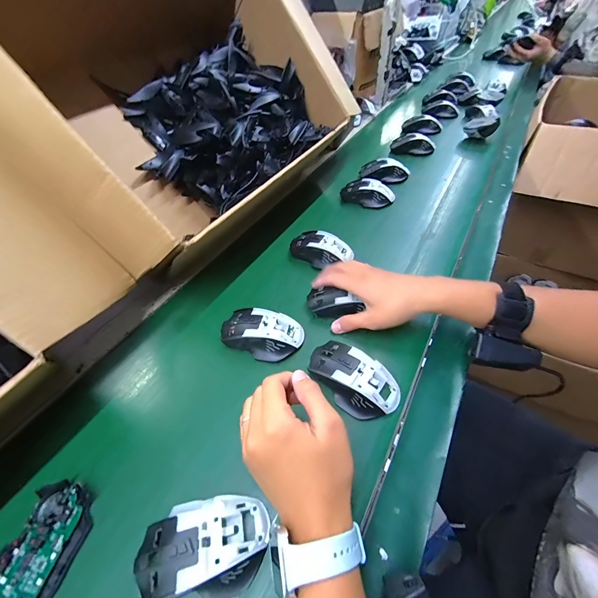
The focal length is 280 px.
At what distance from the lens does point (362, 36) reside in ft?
2.899

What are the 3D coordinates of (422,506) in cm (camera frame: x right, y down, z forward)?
(11.9, 20.1, 27.3)

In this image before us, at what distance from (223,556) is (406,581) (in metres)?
0.147

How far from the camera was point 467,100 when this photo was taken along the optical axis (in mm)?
978

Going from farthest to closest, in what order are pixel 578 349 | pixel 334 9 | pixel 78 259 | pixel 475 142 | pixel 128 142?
1. pixel 334 9
2. pixel 475 142
3. pixel 128 142
4. pixel 78 259
5. pixel 578 349

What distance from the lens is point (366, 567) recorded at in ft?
0.802

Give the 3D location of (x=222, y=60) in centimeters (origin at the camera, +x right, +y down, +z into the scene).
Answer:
(-16.3, -50.7, 60.0)

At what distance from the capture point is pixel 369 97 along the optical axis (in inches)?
40.57

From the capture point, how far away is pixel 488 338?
0.328 metres

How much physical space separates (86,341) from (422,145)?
881mm

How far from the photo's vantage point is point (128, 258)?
0.415 metres

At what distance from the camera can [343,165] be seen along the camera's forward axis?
0.895 metres

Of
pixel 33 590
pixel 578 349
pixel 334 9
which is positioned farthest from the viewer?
pixel 334 9

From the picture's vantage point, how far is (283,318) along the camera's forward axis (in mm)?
406

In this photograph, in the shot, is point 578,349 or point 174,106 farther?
point 174,106

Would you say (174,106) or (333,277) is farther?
(174,106)

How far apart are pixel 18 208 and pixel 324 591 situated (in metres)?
0.475

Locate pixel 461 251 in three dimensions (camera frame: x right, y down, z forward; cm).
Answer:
(30.0, -8.7, 52.0)

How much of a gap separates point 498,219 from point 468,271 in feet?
0.506

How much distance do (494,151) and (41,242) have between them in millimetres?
967

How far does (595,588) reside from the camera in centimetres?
22.1

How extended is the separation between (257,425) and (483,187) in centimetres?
70.1

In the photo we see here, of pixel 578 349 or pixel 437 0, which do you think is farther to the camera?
pixel 437 0
